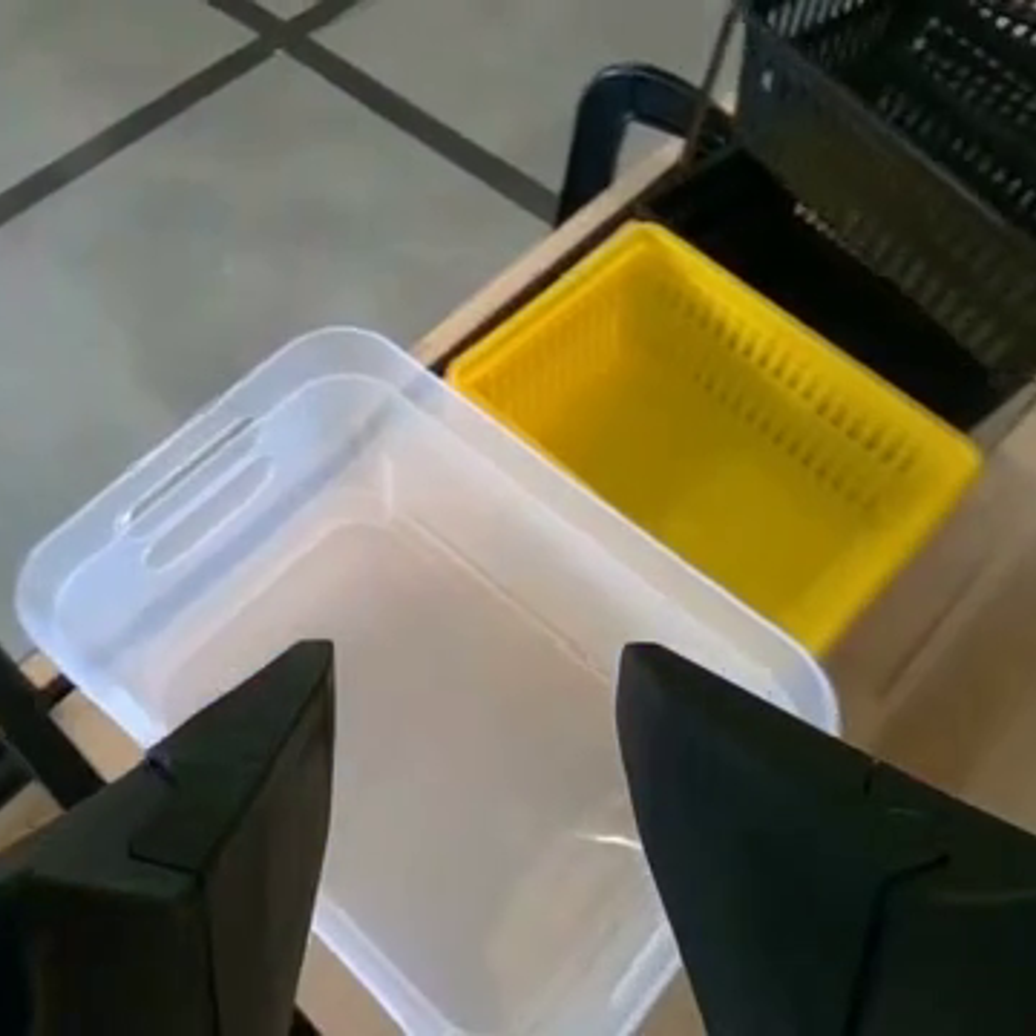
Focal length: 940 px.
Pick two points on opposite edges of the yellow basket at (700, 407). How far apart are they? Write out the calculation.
Actual span: about 16.8 cm
Opposite edges: (544, 293), (907, 557)
Span in pixels = sqrt((907 - 544)^2 + (557 - 293)^2) = 449 px
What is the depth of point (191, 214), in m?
1.78
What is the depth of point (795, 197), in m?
0.45
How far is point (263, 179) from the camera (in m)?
1.82
